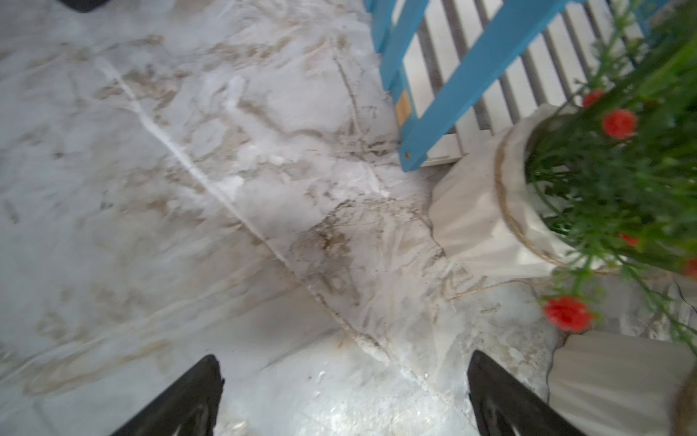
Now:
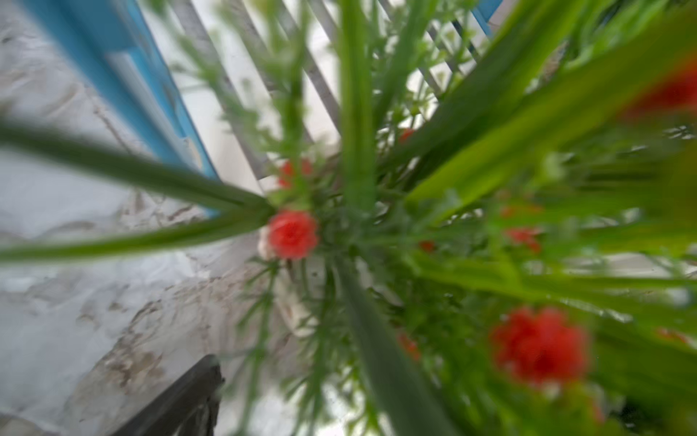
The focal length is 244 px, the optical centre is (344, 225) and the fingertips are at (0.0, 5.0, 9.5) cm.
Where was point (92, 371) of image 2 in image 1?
[308, 231]
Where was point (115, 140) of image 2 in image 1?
[343, 81]
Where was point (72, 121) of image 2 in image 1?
[319, 61]
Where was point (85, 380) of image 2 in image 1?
[303, 236]
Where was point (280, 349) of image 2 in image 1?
[428, 268]
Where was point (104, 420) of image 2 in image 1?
[309, 267]
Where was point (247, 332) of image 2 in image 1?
[407, 246]
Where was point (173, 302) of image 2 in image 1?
[362, 205]
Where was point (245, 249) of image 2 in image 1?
[415, 185]
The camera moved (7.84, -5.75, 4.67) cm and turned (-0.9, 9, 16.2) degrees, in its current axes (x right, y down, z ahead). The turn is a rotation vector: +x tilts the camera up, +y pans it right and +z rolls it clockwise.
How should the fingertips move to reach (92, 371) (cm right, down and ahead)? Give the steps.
In image 1: (308, 231)
Lens distortion: small
Without the rotation = (308, 231) rotated by (0.9, -9, -16.2) degrees = (271, 243)
Parallax in x = 271 - 92 = 179 px
Pixels from centre = 271 - 344 = -73 px
Depth = (focal length · move right - pixels from centre · move ahead) / parallax = (244 · 7.84 - (-73) · 4.67) / 179 = (1912.96 - (-340.91)) / 179 = 2253.87 / 179 = 12.6 cm
Right of the camera ≈ -13.1 cm
Down from the camera ≈ 7.0 cm
From the fingertips = (right, down, depth) - fingertips = (-13.1, 7.0, 12.6) - (0.0, 5.0, 9.5) = (-13.1, 2.0, 3.1) cm
Between the fingers? no
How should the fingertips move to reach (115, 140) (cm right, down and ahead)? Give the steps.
In image 1: (343, 81)
Lens distortion: small
Without the rotation = (343, 81) rotated by (0.9, -9, -16.2) degrees = (262, 84)
Parallax in x = 262 - 115 = 147 px
Pixels from centre = 262 - 344 = -82 px
Depth = (focal length · move right - pixels from centre · move ahead) / parallax = (244 · 7.84 - (-82) · 4.67) / 147 = (1912.96 - (-382.94)) / 147 = 2295.9 / 147 = 15.6 cm
Right of the camera ≈ -14.6 cm
Down from the camera ≈ -5.1 cm
From the fingertips = (right, down, depth) - fingertips = (-14.6, -5.1, 15.6) - (0.0, 5.0, 9.5) = (-14.6, -10.1, 6.1) cm
Between the fingers? no
